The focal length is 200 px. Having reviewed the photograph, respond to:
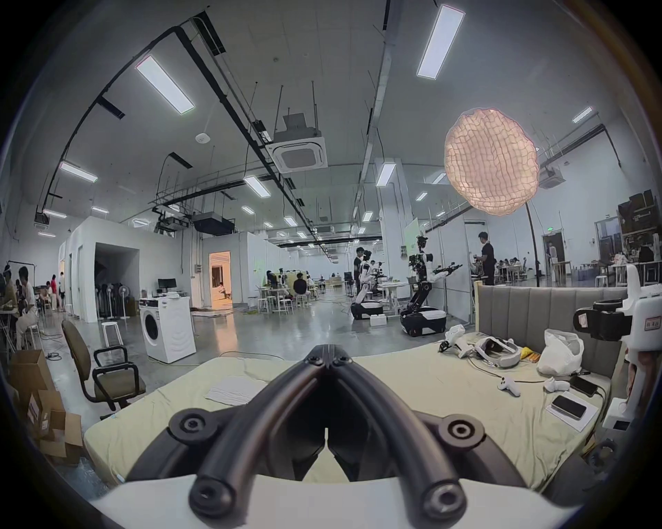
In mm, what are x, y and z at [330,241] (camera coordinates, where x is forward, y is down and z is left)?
(7764, -955, 22)

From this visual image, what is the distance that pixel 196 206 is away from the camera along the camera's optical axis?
250.44 inches

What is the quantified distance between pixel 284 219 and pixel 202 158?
4118 millimetres

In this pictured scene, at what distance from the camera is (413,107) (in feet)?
12.338

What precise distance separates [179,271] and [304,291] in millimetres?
5129

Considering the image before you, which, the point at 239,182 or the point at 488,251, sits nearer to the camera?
the point at 488,251

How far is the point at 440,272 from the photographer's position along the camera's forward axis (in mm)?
2667

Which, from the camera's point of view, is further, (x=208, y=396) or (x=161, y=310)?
(x=161, y=310)

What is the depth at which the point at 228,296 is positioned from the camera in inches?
277.19

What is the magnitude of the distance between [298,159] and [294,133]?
0.560 m

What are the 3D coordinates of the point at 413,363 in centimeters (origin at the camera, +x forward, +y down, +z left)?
(95.5, 55.4, -46.5)

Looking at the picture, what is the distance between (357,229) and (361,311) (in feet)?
14.995

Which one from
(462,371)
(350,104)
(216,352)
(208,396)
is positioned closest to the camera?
(208,396)

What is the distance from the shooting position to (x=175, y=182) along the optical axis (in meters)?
5.642

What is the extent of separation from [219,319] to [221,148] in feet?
17.050

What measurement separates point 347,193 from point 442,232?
5.823 metres

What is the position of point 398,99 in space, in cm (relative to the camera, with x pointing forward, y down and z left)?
(354.3, -417.4, -167.1)

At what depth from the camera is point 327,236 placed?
8296 millimetres

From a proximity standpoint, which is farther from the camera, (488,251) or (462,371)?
(488,251)

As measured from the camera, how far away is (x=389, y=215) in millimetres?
6449

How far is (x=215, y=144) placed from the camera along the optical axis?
4500mm

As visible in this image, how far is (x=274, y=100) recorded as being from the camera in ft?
11.183

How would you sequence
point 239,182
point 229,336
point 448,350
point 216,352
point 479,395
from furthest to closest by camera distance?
point 239,182 → point 229,336 → point 216,352 → point 448,350 → point 479,395
